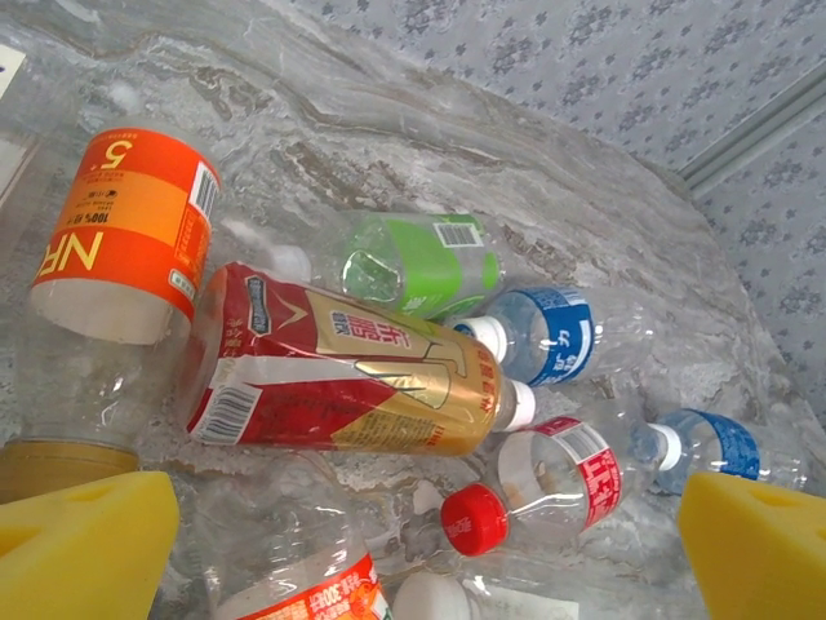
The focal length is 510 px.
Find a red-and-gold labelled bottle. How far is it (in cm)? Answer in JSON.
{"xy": [349, 375], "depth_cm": 20.1}
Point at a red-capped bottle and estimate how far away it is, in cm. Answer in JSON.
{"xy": [556, 479], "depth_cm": 26.1}
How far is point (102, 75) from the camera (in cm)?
29.2
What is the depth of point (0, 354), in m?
0.201
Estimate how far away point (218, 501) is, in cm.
19.5
